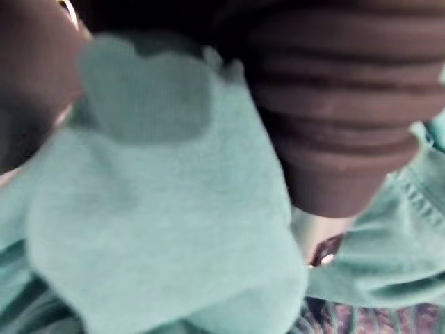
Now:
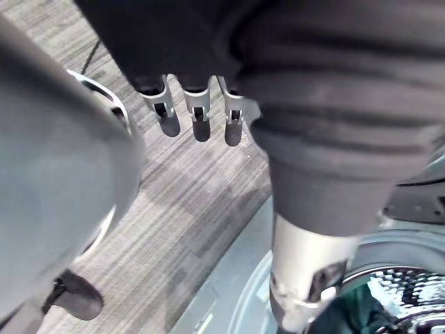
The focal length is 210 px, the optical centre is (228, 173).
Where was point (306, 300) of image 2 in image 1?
moved
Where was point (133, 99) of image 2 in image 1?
hidden
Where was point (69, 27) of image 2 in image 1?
out of view
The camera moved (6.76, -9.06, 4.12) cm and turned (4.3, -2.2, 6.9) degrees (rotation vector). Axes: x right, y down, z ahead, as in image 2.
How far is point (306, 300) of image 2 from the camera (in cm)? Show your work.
Same point in image 1: it moved, so can't triangulate
Depth ≈ 9.3 cm
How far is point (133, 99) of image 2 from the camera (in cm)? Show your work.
Same point in image 1: hidden, so can't triangulate
Depth ≈ 55.9 cm
